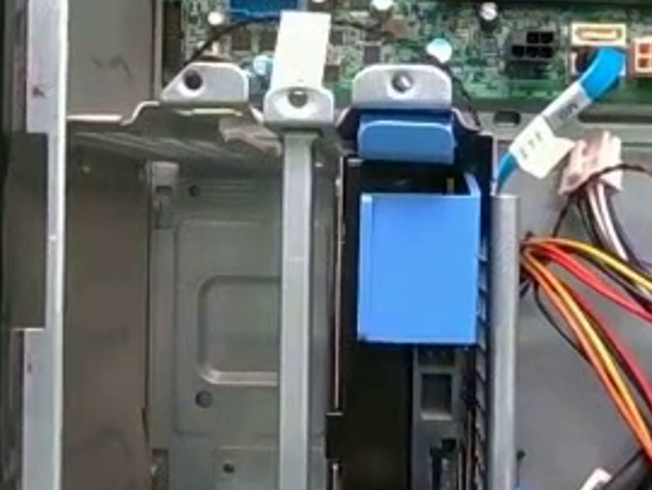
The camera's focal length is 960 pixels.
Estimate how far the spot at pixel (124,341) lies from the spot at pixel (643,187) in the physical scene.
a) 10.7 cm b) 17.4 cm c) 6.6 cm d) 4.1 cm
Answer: b
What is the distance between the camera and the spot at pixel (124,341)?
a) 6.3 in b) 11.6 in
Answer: b
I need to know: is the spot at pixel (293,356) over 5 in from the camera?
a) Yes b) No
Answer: a
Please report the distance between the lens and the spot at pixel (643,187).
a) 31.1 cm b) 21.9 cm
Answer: a
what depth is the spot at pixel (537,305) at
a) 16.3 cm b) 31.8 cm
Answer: b
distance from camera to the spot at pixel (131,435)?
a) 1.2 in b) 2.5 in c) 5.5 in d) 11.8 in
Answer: d
